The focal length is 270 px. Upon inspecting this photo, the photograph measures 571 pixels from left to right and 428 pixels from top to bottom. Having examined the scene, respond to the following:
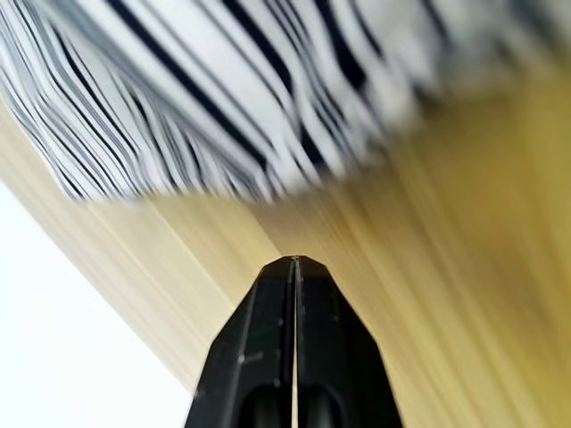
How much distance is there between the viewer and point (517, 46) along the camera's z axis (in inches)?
2.87

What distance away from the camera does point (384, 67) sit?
3.08 inches

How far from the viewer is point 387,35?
0.074 meters

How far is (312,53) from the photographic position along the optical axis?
0.078 meters

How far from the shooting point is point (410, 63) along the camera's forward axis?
3.05 inches

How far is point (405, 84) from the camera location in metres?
0.080

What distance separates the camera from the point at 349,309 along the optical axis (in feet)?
0.214

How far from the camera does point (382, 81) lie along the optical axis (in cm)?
8.0

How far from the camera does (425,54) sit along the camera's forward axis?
0.249 ft
